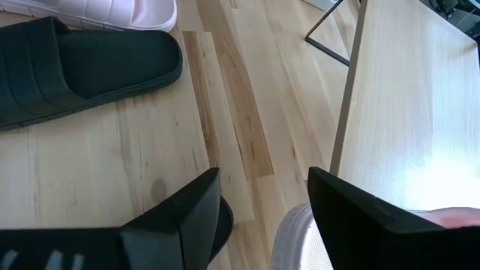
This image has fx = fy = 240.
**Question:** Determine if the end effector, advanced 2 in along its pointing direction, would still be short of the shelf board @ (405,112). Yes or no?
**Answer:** yes

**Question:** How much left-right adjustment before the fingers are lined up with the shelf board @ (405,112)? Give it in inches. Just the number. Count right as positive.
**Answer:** 6.1

